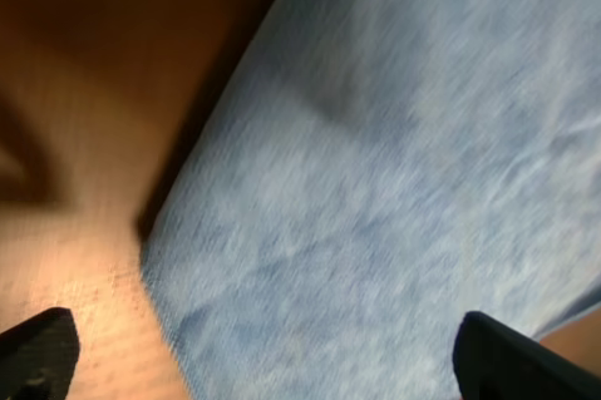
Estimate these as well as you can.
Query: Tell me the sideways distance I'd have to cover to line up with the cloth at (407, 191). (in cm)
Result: 6.2 cm to the right
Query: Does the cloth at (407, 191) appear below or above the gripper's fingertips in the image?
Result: above
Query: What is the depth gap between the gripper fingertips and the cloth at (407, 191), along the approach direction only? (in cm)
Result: 8.3 cm
